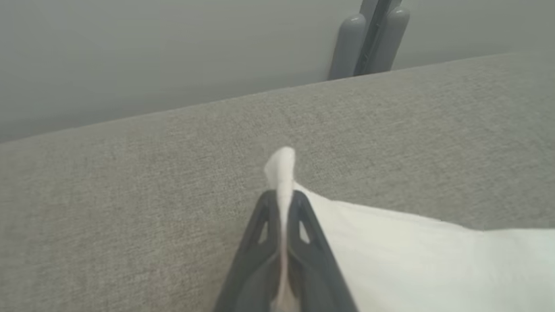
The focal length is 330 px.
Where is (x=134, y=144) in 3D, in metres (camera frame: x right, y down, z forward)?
(-0.064, -0.005, 0.150)

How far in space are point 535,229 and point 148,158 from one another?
16.7cm

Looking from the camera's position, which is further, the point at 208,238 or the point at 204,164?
the point at 204,164

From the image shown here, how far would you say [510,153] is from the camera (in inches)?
6.49

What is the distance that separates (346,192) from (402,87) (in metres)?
0.089

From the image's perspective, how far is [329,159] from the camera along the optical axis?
15.2 cm

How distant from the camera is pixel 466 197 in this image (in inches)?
5.64

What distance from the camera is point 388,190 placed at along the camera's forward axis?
0.143 meters

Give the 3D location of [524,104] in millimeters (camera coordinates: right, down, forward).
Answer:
(153, -32, 196)

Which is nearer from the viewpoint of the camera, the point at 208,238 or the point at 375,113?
the point at 208,238

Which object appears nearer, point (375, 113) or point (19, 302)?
point (19, 302)

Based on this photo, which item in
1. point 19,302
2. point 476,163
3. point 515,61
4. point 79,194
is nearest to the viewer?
point 19,302

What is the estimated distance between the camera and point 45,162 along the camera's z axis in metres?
0.141

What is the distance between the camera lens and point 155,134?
154mm

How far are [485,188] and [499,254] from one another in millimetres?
34

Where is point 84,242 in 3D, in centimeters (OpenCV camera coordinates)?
(-7.0, 3.2, 11.9)

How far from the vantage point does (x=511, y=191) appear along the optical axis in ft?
0.485

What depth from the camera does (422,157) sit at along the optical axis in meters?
0.157

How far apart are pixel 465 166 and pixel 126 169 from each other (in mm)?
156

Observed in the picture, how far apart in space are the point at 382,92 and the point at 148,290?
0.155 meters

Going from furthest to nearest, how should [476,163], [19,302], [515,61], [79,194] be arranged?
[515,61], [476,163], [79,194], [19,302]

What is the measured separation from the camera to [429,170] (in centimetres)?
15.2
